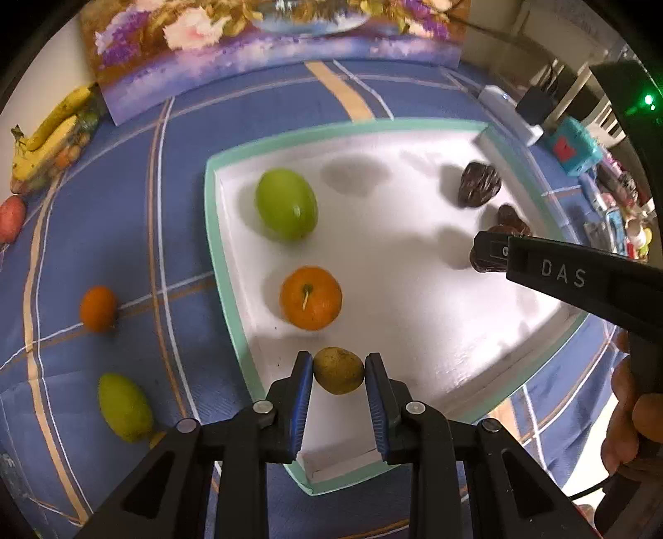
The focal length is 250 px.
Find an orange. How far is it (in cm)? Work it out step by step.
Pixel: (311, 298)
Opposite edges: (291, 274), (330, 322)
Size in the image = sqrt((330 - 291)**2 + (322 - 274)**2) = 62 px
True size ~ 3.4 cm
Depth = focal length * true size / size in the image = 250 * 3.4 / 62 = 13.7 cm
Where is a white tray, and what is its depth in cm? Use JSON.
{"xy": [463, 336], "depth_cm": 16.4}
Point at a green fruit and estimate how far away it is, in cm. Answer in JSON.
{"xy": [286, 202], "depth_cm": 14.1}
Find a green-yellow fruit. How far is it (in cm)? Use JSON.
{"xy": [337, 367], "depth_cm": 11.6}
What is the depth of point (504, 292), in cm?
17.8
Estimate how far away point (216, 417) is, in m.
0.136
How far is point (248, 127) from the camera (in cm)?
19.8
